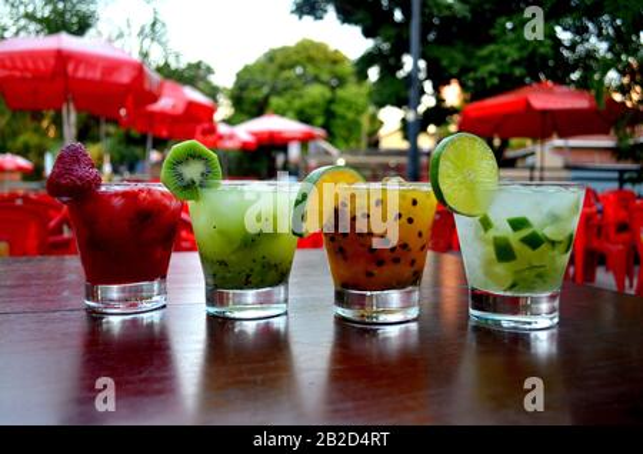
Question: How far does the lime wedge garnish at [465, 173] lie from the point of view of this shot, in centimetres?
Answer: Approximately 57.8cm.

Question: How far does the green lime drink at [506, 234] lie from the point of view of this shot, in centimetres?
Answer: Approximately 58.2cm.

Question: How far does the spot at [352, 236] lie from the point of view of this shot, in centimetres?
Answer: Approximately 59.1cm.

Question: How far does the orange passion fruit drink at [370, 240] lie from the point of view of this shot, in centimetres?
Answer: Approximately 58.6cm.

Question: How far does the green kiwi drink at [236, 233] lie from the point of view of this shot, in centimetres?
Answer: Approximately 59.5cm.

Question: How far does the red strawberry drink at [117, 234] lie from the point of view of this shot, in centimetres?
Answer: Approximately 60.4cm.

